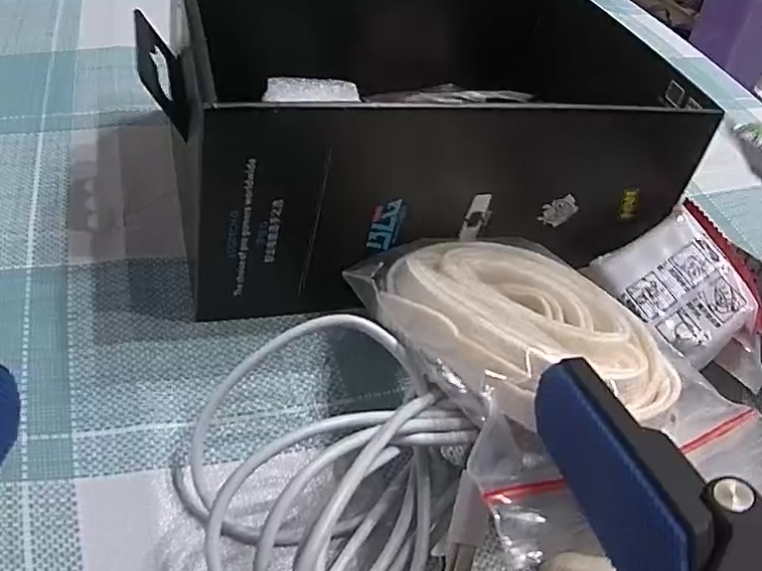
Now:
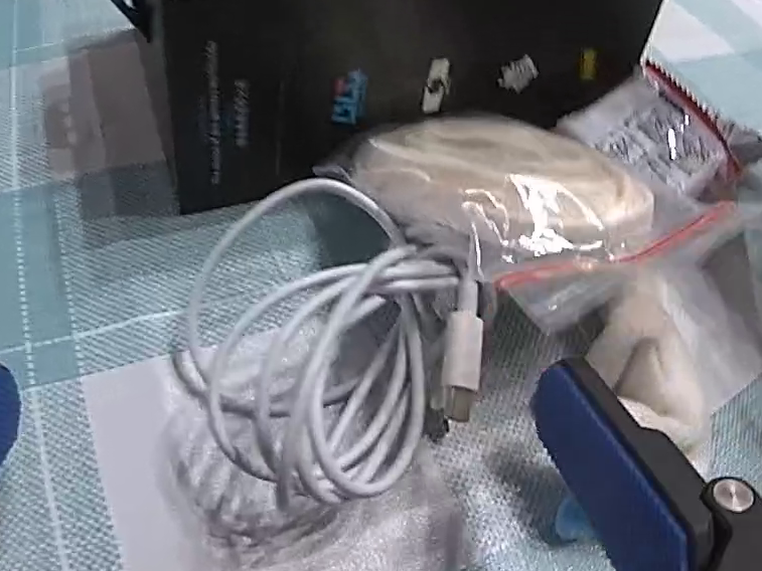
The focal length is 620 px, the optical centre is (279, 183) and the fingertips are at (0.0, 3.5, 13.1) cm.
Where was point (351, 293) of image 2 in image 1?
[372, 446]
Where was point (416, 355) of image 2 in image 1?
[423, 502]
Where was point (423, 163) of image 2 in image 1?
[453, 308]
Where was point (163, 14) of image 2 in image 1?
[204, 122]
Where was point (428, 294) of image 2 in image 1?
[443, 445]
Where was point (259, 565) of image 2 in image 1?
out of view
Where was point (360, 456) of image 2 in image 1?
out of view
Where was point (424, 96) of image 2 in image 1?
[461, 227]
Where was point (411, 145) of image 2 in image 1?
[445, 275]
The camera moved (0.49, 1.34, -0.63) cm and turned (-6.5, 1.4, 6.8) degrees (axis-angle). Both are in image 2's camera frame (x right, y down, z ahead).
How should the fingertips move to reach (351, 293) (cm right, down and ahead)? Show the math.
In image 1: (372, 446)
Lens distortion: too large to triangulate
Estimated depth ≈ 11.7 cm
Right of the camera = (x − centre x) × depth ÷ focal length = (351 − 279) × 11.7 ÷ 620 = 1.4 cm
Down from the camera = (y − centre y) × depth ÷ focal length = (293 − 183) × 11.7 ÷ 620 = 2.1 cm
From the fingertips = (right, down, depth) − fingertips = (1.4, 2.1, 11.7) − (0.0, 3.5, 13.1) = (1.4, -1.4, -1.4) cm
Is that point where the fingertips would close? maybe
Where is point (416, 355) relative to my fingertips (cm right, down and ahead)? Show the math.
In image 1: (423, 502)
Lens distortion: too large to triangulate
Estimated depth ≈ 13.4 cm
Right of the camera ≈ 3.1 cm
Down from the camera ≈ 3.9 cm
From the fingertips = (right, down, depth) − fingertips = (3.1, 3.9, 13.4) − (0.0, 3.5, 13.1) = (3.1, 0.4, 0.3) cm
Is that point where the fingertips would close? maybe
